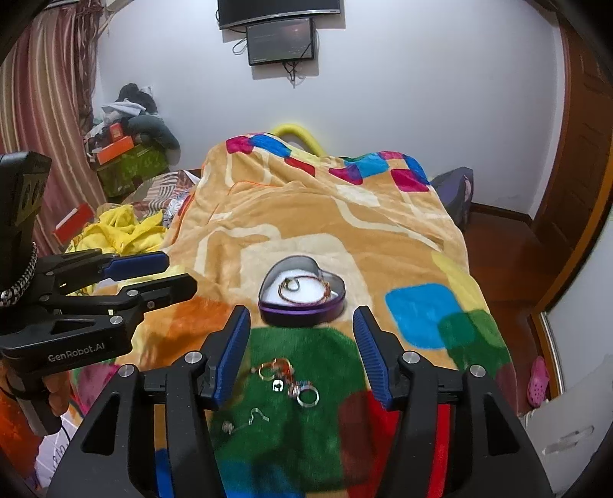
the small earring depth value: 166 millimetres
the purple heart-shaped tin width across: 98 millimetres
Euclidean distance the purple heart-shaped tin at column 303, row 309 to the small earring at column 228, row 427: 145 millimetres
